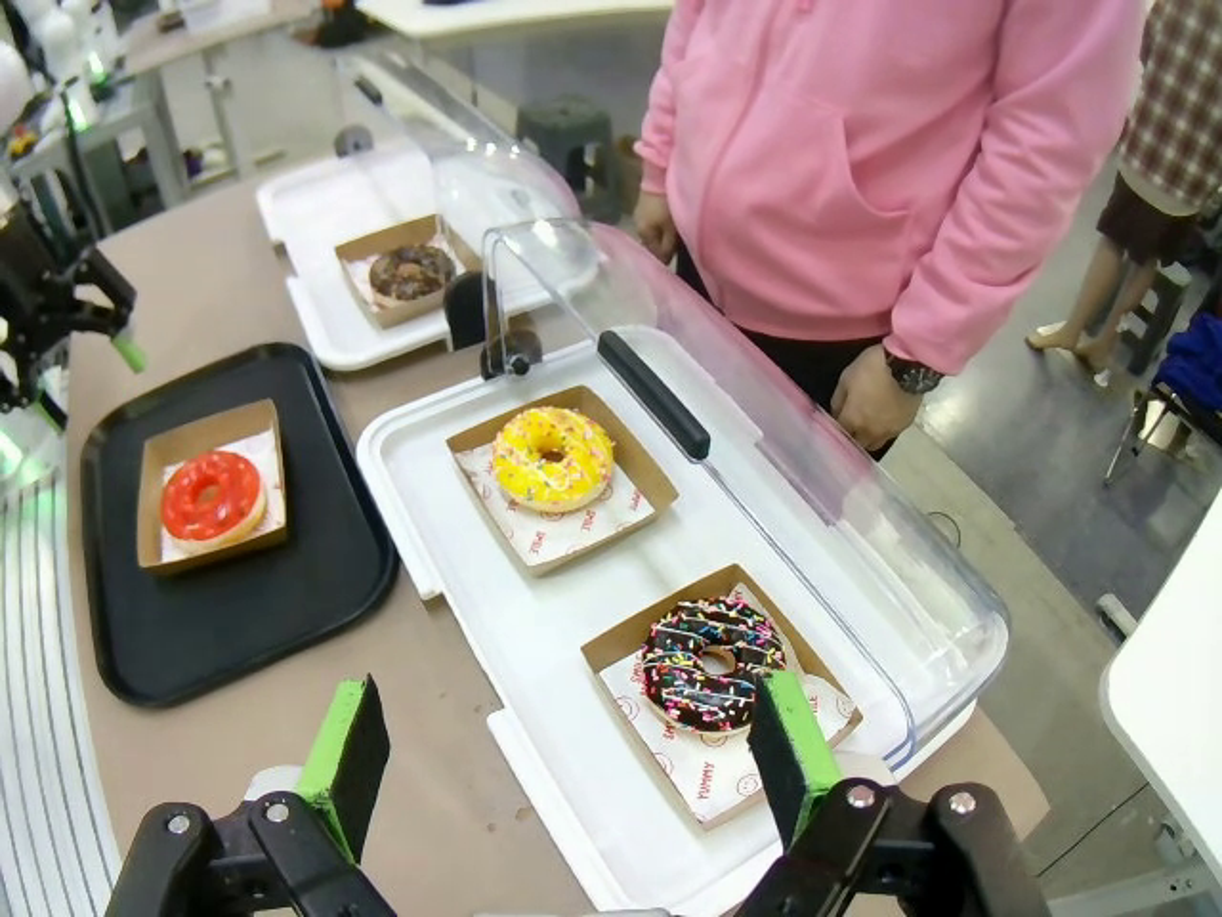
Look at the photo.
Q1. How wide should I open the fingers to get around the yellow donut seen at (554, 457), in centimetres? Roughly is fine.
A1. 9cm

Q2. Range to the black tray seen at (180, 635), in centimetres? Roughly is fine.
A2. 45cm

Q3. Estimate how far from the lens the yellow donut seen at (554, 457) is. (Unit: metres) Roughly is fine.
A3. 0.54m

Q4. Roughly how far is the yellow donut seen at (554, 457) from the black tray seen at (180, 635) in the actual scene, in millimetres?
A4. 330mm

